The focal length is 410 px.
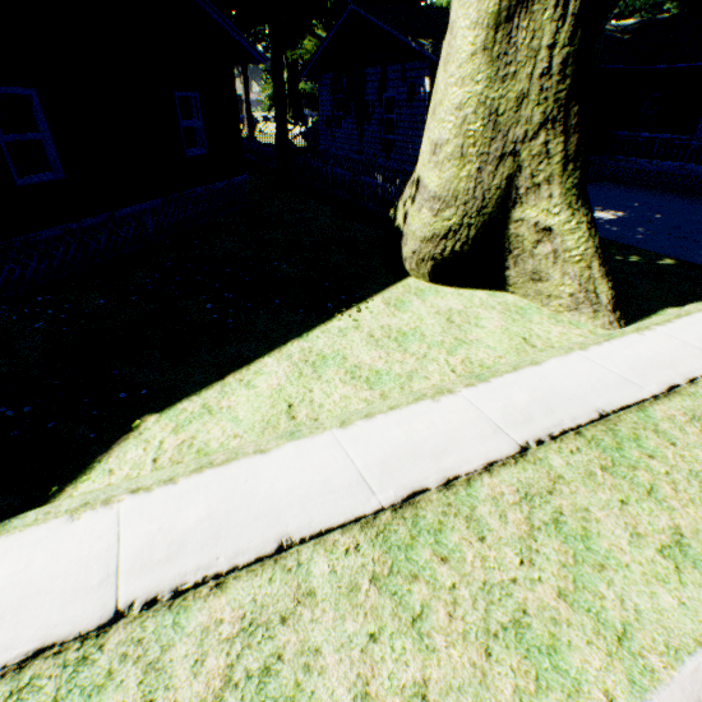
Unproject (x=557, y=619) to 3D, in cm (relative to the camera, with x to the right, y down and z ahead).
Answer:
(150, 196, 297)

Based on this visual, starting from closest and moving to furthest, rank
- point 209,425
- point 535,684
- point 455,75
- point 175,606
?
point 535,684 → point 175,606 → point 209,425 → point 455,75

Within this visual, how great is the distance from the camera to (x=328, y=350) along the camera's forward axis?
6.39 metres

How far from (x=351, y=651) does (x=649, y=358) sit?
19.0 ft

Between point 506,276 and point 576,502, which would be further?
point 506,276

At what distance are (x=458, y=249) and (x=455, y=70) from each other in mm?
3076

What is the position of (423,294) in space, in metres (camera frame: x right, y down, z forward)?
(1.45, -1.14, 8.27)

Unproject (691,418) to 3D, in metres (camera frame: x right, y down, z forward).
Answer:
(4.03, 0.80, 4.91)

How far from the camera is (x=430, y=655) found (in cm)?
277

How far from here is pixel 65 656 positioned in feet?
8.93

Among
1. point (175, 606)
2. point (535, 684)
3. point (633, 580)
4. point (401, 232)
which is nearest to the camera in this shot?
point (535, 684)

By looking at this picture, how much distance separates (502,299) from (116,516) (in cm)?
719

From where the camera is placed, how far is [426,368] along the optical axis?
5972 millimetres

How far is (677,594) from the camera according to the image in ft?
10.3

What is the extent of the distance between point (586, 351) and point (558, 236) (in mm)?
2278

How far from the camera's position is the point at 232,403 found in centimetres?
524

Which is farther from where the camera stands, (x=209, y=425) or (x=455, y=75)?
(x=455, y=75)

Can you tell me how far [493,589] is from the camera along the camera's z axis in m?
3.16

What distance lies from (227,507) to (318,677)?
5.29 feet

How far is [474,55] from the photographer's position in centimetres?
704

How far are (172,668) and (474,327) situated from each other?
604cm

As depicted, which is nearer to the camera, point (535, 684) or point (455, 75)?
point (535, 684)

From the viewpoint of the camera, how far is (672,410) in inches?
198
